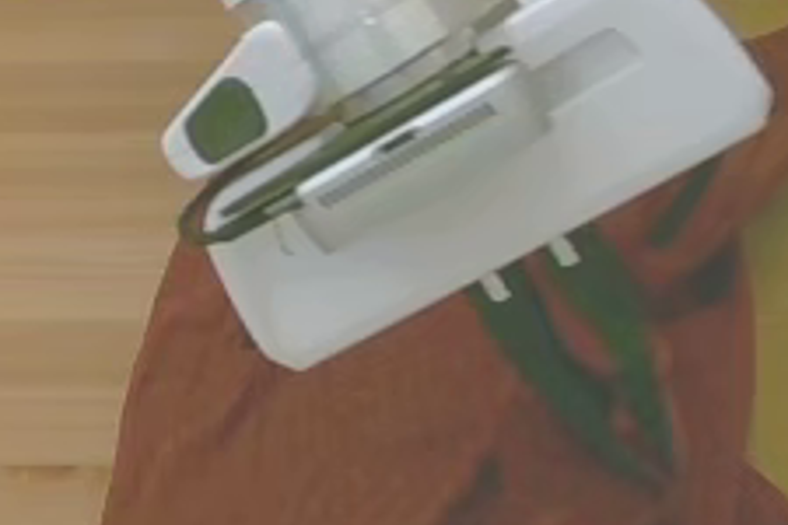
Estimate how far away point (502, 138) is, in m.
0.467
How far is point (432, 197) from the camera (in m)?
0.478
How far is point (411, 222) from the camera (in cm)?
48.2
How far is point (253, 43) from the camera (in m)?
0.467
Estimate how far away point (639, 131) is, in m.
0.453
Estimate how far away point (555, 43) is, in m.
0.459
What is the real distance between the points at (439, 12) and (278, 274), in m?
0.117
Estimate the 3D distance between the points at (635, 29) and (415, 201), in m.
0.095
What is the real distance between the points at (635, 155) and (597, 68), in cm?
3.1
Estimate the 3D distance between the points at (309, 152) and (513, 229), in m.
0.074
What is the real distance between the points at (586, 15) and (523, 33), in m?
0.021
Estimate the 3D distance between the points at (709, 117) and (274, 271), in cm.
16.0
